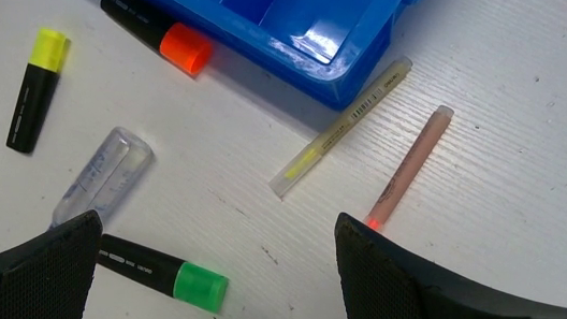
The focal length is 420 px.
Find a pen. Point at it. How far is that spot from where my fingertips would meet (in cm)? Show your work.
Where the fingertips would meet: pixel (216, 221), depth ≈ 14.9 cm
Pen: pixel (151, 267), depth ≈ 29.8 cm
Forward = object depth − fingertip depth = 29.8 − 14.9 = 14.9 cm
Right of the fingertips ≈ -5.2 cm
Down from the fingertips ≈ 4.9 cm
Total distance = √(forward² + right² + down²) = √(14.9² + (-5.2)² + 4.9²) = 16.5 cm
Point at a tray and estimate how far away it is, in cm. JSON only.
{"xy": [320, 40], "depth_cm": 28.1}
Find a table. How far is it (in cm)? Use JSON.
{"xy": [492, 233], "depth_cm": 24.5}
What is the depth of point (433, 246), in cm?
25.5
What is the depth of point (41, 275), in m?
0.103
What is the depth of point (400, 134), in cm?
26.6
